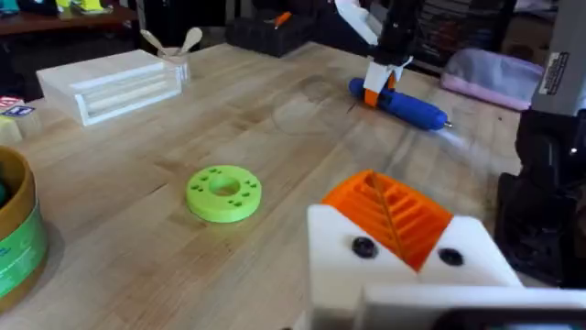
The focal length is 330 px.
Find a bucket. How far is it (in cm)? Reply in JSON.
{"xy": [16, 239], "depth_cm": 26.4}
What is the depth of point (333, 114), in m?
0.651
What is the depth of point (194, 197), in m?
0.388
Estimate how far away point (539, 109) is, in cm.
38.8
